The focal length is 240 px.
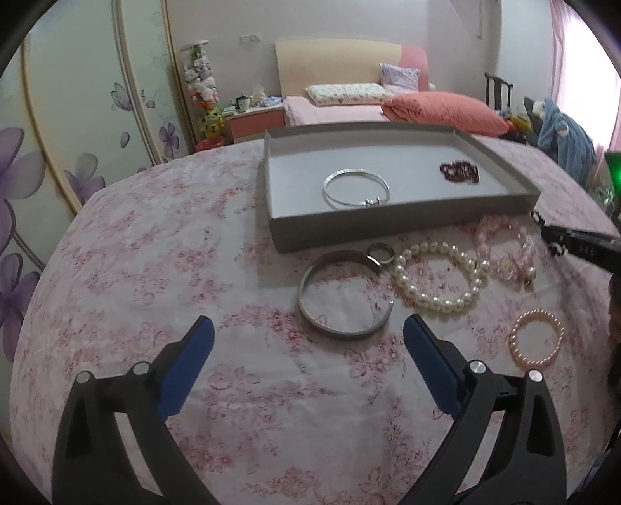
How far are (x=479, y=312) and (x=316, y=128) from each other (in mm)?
305

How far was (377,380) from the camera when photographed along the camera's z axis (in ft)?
0.391

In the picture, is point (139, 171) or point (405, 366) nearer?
point (405, 366)

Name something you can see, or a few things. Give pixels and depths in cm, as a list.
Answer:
- silver cuff (342, 297): 15.8 cm
- flowered bench (155, 272): 18.4 cm

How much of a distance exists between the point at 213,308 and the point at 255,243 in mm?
67

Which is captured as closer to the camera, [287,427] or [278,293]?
[287,427]

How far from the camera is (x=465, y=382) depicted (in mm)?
60

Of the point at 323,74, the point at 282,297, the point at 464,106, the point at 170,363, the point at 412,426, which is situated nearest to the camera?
the point at 170,363

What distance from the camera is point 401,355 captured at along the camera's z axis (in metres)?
0.127

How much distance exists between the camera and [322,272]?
0.571 ft

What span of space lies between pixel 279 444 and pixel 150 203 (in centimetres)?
31.4

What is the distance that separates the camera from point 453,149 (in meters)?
0.320

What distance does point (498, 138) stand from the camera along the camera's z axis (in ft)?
3.345

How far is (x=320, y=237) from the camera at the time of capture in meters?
0.182

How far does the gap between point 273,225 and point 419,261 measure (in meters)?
0.115

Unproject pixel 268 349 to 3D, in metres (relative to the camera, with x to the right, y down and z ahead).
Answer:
(-0.025, 0.059, 0.136)

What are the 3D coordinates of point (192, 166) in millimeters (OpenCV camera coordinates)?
(-185, -137, 327)

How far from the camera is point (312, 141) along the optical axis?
31.6cm
